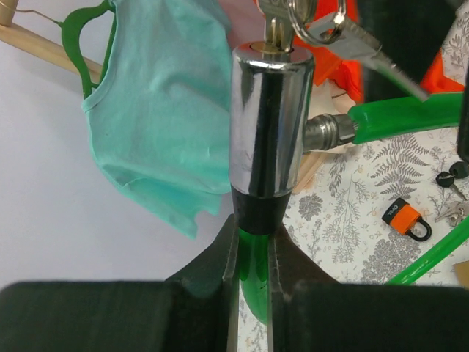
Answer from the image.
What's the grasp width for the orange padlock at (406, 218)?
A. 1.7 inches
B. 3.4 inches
A. 1.7 inches
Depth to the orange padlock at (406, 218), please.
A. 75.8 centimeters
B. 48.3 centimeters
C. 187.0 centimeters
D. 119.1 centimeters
B. 48.3 centimeters
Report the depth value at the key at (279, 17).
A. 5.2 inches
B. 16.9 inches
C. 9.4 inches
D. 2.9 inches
D. 2.9 inches
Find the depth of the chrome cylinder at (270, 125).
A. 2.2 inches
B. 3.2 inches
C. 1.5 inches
B. 3.2 inches
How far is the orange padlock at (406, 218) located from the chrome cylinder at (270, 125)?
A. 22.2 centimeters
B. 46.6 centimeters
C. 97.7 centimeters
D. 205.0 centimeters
B. 46.6 centimeters
